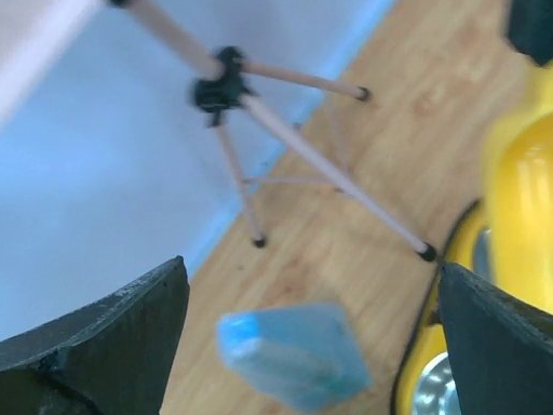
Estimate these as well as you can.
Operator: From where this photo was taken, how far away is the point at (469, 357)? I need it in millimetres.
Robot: 114 millimetres
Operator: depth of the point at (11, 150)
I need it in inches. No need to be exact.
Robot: 20 inches
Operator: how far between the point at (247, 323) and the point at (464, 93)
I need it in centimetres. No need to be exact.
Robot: 42 centimetres
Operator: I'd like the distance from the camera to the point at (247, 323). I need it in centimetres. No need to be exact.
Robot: 42 centimetres
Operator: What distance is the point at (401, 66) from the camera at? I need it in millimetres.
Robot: 668 millimetres
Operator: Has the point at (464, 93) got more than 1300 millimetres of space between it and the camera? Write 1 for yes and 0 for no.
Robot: 0
